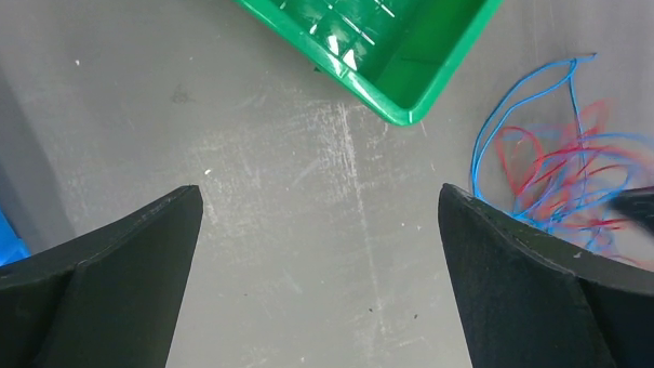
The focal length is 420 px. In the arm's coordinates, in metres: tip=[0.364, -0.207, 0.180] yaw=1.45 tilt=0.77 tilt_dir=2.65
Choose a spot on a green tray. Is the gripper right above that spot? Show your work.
Green tray: at (388, 29)
Where the gripper would land: (245, 133)
Gap right in the image ~ 0.108 m
Gap up in the image ~ 0.074 m
Image right, in the arm's axes = (cos(yaw), sin(yaw)) = (cos(1.45), sin(1.45)) = (0.121, 0.993)
Image up, in the arm's axes = (-sin(yaw), cos(yaw)) = (-0.993, 0.121)
Move = gap right * image right + gap up * image up = 0.108 * (0.121, 0.993) + 0.074 * (-0.993, 0.121) = (-0.060, 0.116) m
Target = tip + move = (0.364, -0.207) + (-0.060, 0.116) = (0.304, -0.091) m
Length of the move = sqrt((-0.060)**2 + 0.116**2) = 0.131 m
Lined up (within 0.02 m)? 0.131 >= 0.02, so no
